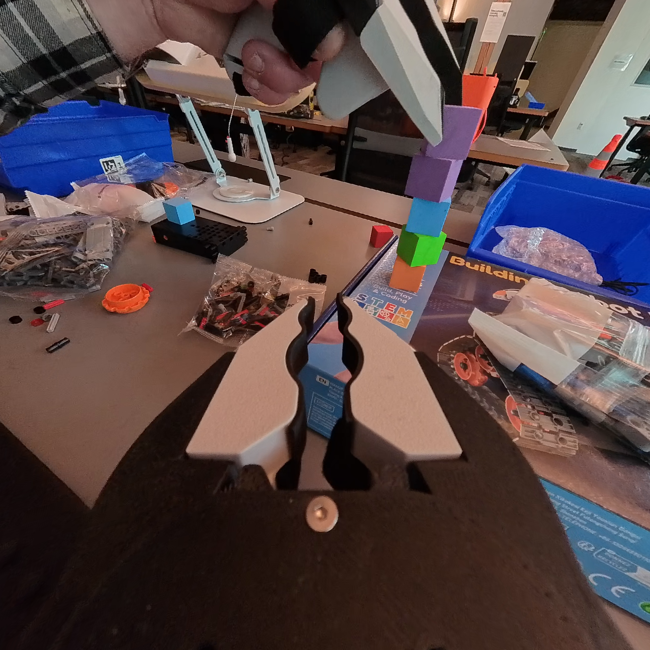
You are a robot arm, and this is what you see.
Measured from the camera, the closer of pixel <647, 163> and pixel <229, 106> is pixel <229, 106>.
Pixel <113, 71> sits 7 inches from the camera.
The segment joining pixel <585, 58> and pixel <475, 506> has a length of 330 inches.
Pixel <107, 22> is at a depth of 6 inches.
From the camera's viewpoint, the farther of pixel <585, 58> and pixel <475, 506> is pixel <585, 58>.
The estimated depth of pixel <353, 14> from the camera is 5 inches.
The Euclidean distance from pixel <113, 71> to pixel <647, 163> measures 175 inches.
